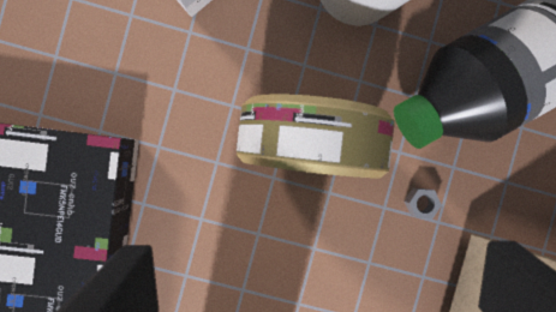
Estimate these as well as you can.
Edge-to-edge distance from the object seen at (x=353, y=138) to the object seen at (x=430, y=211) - 42 millimetres
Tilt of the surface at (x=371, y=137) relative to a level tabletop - 33 deg
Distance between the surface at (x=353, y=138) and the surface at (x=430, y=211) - 111 millimetres
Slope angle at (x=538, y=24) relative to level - 33 deg
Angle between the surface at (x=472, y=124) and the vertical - 38 deg
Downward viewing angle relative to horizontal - 89 deg
